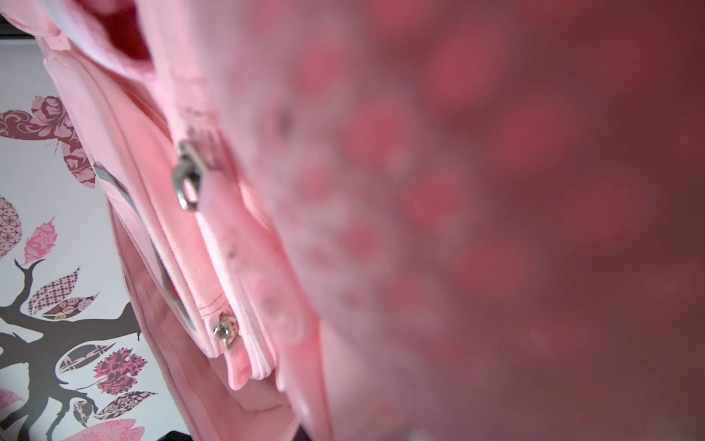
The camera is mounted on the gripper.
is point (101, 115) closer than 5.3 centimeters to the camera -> No
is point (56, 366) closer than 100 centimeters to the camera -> Yes
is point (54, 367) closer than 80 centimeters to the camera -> Yes
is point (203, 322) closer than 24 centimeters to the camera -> Yes
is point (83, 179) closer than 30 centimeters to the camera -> No
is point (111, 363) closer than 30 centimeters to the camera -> No
